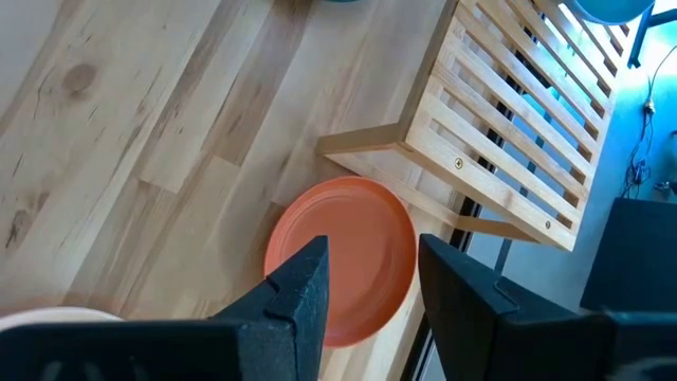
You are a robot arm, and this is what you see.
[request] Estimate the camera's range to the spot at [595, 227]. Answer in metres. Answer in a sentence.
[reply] The estimated depth of the spot at [595, 227] from the camera is 2.207 metres.
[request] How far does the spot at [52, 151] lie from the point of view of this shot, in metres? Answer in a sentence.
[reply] The spot at [52, 151] is at a depth of 0.282 metres.
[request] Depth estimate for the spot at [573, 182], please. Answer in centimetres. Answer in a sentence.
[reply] In camera coordinates, the spot at [573, 182] has a depth of 36.1 centimetres.
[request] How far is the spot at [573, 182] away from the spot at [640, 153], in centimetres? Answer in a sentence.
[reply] The straight-line distance between the spot at [573, 182] and the spot at [640, 153] is 253.4 centimetres.
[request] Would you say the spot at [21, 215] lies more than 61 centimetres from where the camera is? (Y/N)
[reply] N
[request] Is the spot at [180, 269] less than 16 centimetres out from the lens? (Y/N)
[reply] N
